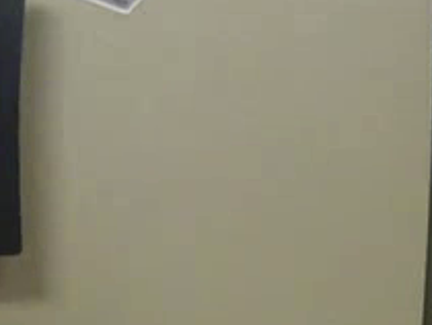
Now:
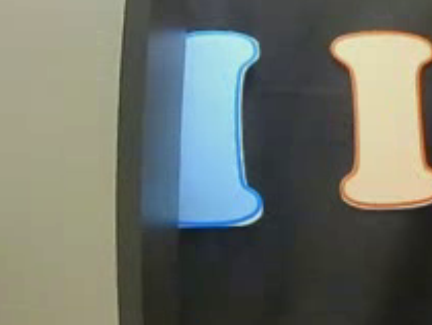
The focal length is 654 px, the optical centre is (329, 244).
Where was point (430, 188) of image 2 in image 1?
out of view
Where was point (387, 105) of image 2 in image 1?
out of view
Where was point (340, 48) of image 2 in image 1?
out of view
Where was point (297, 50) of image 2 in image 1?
out of view
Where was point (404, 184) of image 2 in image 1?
out of view
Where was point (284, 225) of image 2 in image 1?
out of view
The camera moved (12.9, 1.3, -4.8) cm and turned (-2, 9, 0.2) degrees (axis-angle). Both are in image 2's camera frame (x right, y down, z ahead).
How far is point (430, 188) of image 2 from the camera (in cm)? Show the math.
Match in image 1: out of view, so can't triangulate
Estimated depth ≈ 98.9 cm
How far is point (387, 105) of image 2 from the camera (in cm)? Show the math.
Match in image 1: out of view, so can't triangulate
Estimated depth ≈ 95.7 cm
